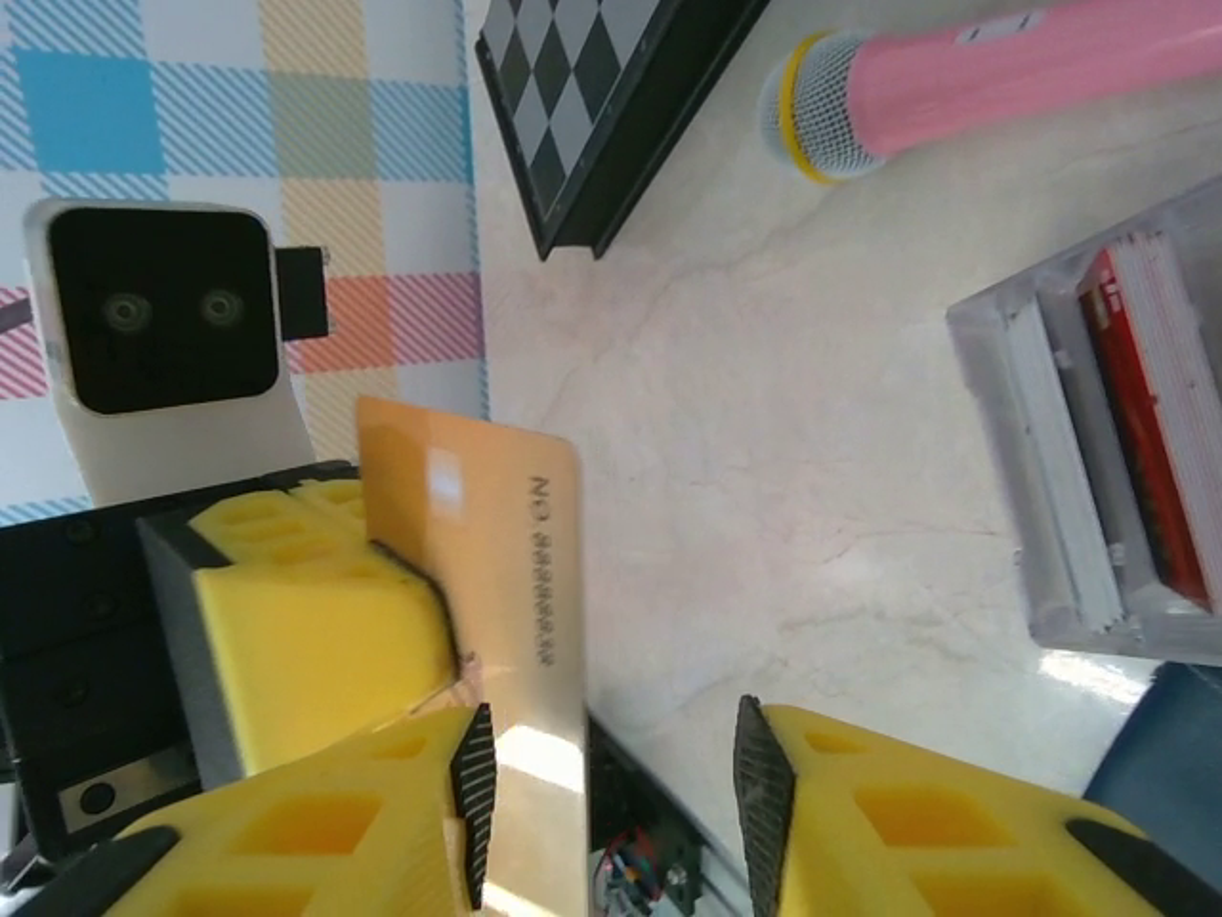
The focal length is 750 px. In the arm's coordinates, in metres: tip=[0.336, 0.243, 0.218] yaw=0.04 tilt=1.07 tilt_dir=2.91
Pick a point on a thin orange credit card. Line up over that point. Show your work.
Thin orange credit card: pixel (482, 554)
Where the gripper would land: (1189, 546)
Error right in the image ≈ -0.020 m
Error up in the image ≈ 0.021 m
Image right, in the arm's axes = (cos(yaw), sin(yaw)) = (cos(0.04), sin(0.04)) = (0.999, 0.040)
Image up, in the arm's axes = (-sin(yaw), cos(yaw)) = (-0.040, 0.999)
Move = error right * image right + error up * image up = -0.020 * (0.999, 0.040) + 0.021 * (-0.040, 0.999) = (-0.021, 0.020) m
Goal = tip + move = (0.336, 0.243) + (-0.021, 0.020) = (0.315, 0.263) m
Length of the move = sqrt((-0.021)^2 + 0.020^2) = 0.029 m
Already lined up (within 0.02 m)? 0.029 >= 0.02, so no
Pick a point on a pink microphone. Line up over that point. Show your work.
Pink microphone: pixel (993, 65)
Where the gripper would land: (1189, 546)
Error right in the image ≈ -0.077 m
Error up in the image ≈ 0.119 m
Image right, in the arm's axes = (cos(yaw), sin(yaw)) = (cos(0.04), sin(0.04)) = (0.999, 0.040)
Image up, in the arm's axes = (-sin(yaw), cos(yaw)) = (-0.040, 0.999)
Move = error right * image right + error up * image up = -0.077 * (0.999, 0.040) + 0.119 * (-0.040, 0.999) = (-0.082, 0.116) m
Goal = tip + move = (0.336, 0.243) + (-0.082, 0.116) = (0.254, 0.359) m
Length of the move = sqrt((-0.082)^2 + 0.116^2) = 0.142 m
Already lined up (within 0.02 m)? 0.142 >= 0.02, so no
